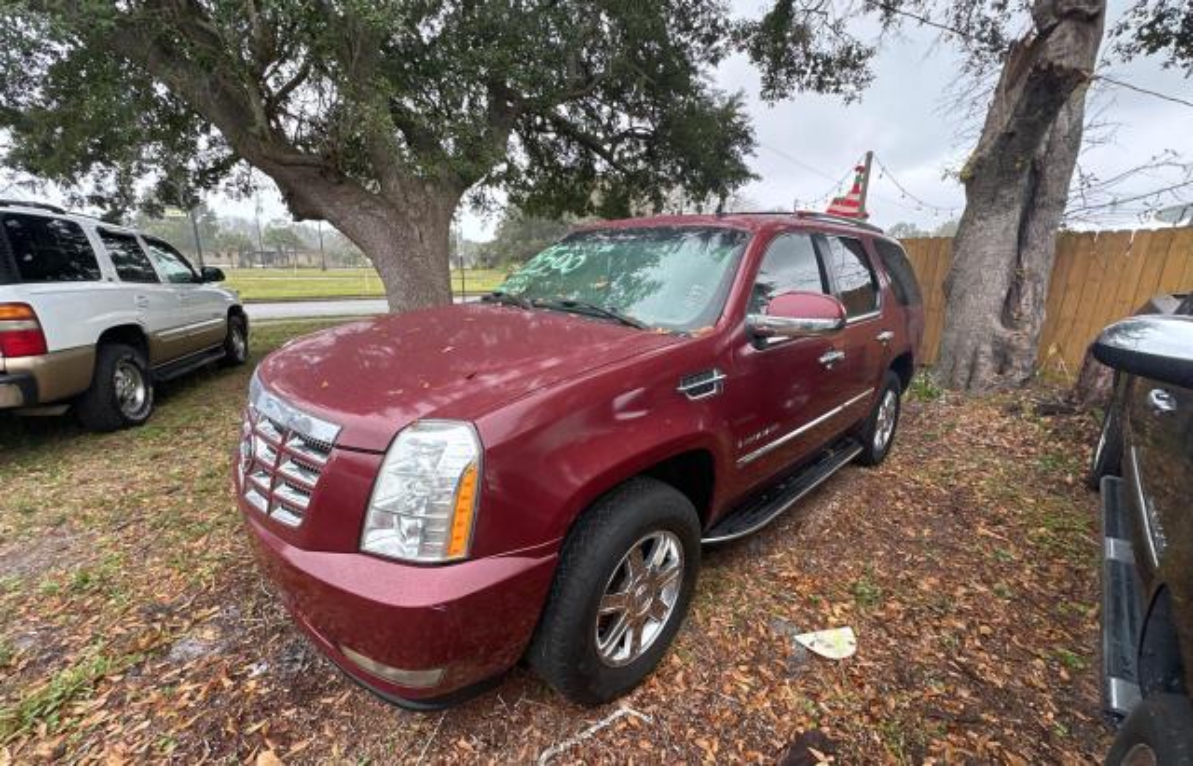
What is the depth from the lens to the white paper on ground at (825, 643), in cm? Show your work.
Edges: (797, 643), (855, 635)
Physical size across the view: about 26.8 cm
Apparent size = sqrt((855 - 797)^2 + (643 - 635)^2) = 59 px
Focal length: about 540 px
Distance from the camera = focal length * physical size / apparent size = 540 * 26.8 / 59 = 245.3 cm
